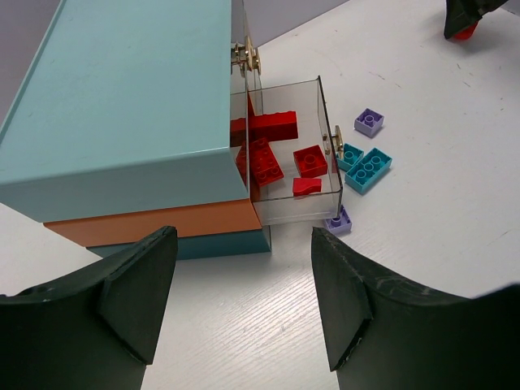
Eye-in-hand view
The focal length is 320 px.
> If the gripper pushed the teal lego at [361, 176] sideways away from itself, which way would the teal lego at [361, 176] slide, right or left, from the camera's view?
right
> Going to the teal lego at [361, 176] and then back again, does the gripper move rightward first, in the camera's view?
yes
> A hand reaching in from which edge of the photo is more likely to knock the lavender lego at [369, 122], right or left?
right
